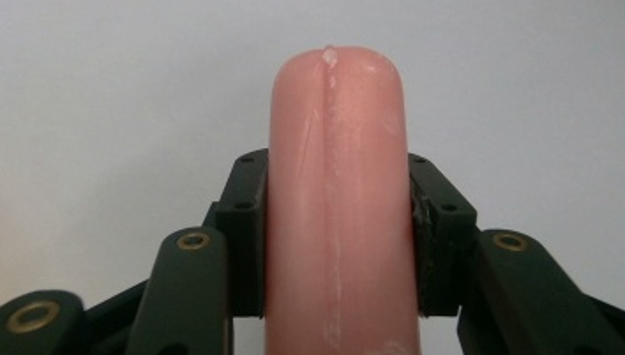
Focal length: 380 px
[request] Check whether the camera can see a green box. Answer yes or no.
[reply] no
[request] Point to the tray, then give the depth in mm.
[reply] I'd need a view that shows the tray, and this one doesn't.
